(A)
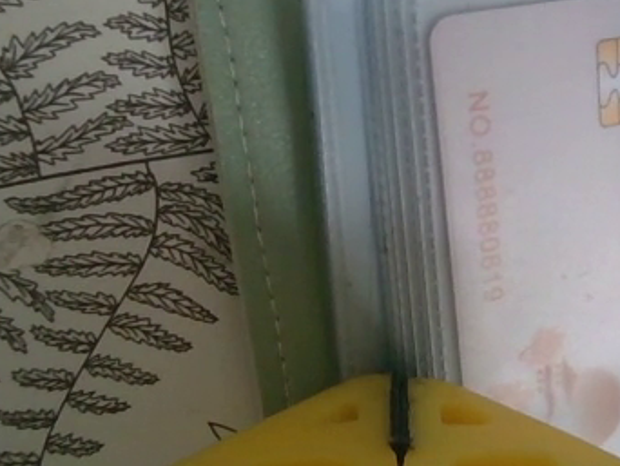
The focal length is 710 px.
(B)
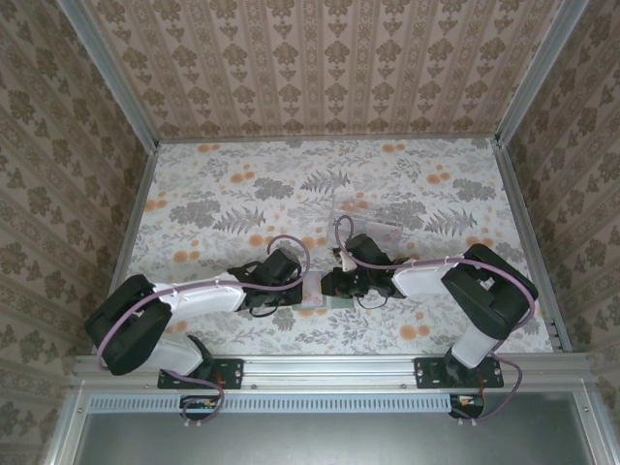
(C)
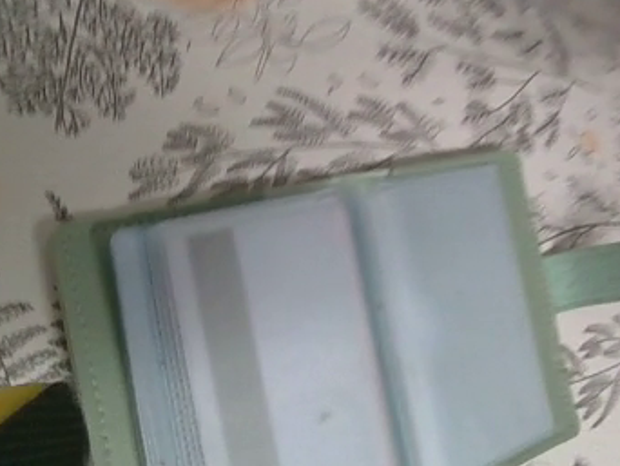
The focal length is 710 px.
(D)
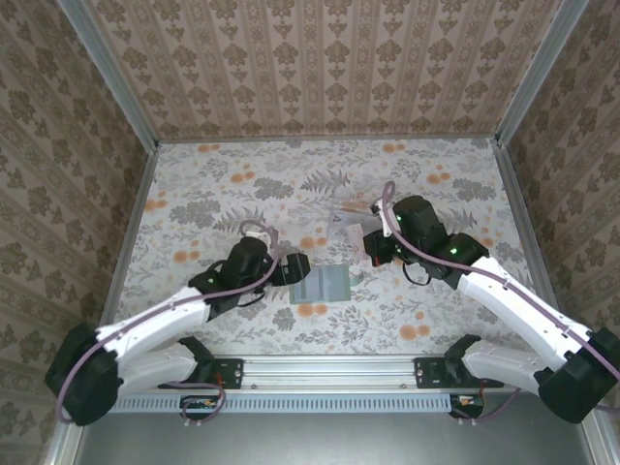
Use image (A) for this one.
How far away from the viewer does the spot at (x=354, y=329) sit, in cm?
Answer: 9.3
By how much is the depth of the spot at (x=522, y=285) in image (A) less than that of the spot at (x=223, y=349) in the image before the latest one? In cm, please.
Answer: 9.6
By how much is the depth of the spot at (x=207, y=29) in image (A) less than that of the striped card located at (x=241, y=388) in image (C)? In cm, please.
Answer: 10.4
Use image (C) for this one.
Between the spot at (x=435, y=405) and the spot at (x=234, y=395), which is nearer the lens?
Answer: spot at (x=234, y=395)
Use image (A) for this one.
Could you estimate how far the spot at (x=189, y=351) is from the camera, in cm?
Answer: 9.5
